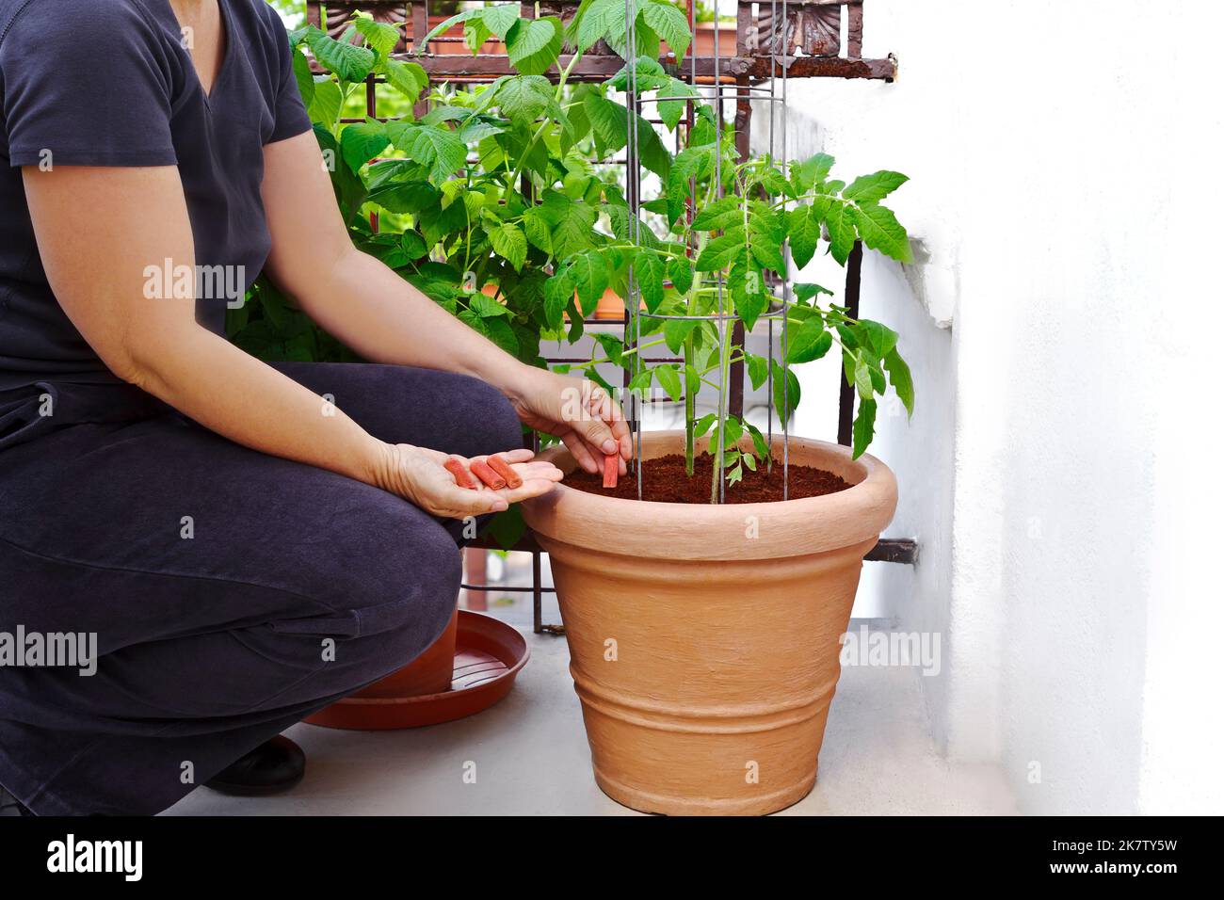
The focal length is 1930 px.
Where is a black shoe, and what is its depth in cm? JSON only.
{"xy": [262, 770], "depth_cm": 212.4}
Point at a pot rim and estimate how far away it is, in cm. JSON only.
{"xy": [721, 520], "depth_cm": 192.0}
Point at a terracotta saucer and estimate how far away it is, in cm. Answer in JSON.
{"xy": [465, 693], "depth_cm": 228.3}
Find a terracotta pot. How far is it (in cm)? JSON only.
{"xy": [710, 630], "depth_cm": 197.5}
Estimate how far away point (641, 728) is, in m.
2.043
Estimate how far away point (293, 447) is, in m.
1.847
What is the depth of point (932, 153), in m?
2.229
